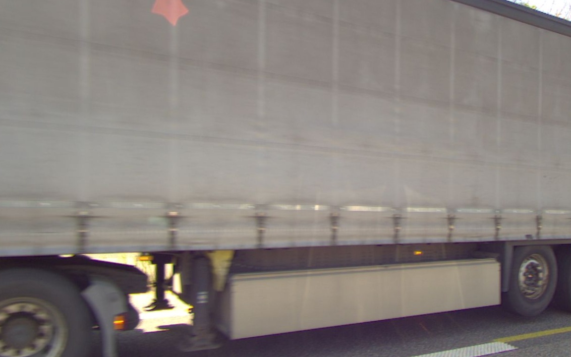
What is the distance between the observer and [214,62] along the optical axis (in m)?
4.45

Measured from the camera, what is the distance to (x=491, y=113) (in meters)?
5.92

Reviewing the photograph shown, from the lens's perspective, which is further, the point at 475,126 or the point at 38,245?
the point at 475,126

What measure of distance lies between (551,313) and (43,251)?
6.30m

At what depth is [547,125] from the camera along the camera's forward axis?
6344 millimetres

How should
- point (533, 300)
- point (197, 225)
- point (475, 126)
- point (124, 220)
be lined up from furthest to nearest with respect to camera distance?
point (533, 300), point (475, 126), point (197, 225), point (124, 220)

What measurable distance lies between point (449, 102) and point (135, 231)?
3.66 metres

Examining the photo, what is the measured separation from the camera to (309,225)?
4773 mm

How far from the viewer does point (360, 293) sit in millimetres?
5103

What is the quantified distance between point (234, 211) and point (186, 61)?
1278 millimetres

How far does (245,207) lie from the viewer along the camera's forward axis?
14.7 feet

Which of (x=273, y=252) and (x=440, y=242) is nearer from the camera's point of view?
(x=273, y=252)

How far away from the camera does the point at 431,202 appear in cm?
543

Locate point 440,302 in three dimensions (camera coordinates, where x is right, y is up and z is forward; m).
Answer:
(1.80, -1.39, 5.58)

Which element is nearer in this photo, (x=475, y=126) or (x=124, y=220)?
(x=124, y=220)

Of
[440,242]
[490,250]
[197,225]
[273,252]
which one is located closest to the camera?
[197,225]

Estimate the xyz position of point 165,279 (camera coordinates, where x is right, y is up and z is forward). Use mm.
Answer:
(-993, -818, 4236)

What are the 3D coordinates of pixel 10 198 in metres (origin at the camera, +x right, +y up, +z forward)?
(-1.93, -0.14, 3.73)

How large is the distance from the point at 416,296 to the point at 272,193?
6.92ft

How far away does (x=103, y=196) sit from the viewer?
3.99 meters

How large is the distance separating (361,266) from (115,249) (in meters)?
2.44

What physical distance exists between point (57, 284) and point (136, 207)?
786 mm

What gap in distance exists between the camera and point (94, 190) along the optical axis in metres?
3.99
